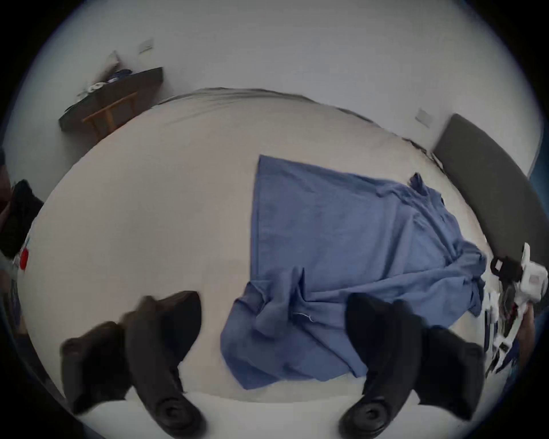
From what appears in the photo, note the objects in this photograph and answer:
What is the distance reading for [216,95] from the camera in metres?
0.658

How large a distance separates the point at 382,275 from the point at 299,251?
4.92 inches

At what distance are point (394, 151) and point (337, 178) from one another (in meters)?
0.547

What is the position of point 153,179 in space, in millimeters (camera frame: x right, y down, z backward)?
(-224, -74, -241)

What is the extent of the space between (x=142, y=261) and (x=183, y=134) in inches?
13.93

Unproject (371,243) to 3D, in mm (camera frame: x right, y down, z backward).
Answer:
(146, 35, -216)

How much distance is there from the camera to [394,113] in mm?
791

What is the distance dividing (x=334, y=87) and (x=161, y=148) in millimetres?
1060

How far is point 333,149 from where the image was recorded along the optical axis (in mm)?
401

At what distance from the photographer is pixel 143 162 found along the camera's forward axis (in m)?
0.268

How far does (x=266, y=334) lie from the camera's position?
13.1cm

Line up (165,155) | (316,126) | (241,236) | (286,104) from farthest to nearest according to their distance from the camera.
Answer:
(286,104)
(316,126)
(165,155)
(241,236)

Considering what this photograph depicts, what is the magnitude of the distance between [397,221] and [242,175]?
298mm

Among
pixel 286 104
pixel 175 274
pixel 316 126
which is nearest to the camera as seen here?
pixel 175 274

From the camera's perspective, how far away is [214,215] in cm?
21.6

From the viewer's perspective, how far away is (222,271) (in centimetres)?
17.2

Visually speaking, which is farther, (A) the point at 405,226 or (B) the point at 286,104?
(B) the point at 286,104

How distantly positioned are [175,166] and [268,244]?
0.795ft

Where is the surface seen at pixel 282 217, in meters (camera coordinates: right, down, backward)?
(0.011, -0.003, -0.228)

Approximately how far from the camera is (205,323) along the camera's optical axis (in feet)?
0.442

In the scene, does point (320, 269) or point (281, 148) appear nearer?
point (320, 269)

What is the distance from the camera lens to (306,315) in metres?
0.147

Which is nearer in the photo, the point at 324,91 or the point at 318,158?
the point at 318,158
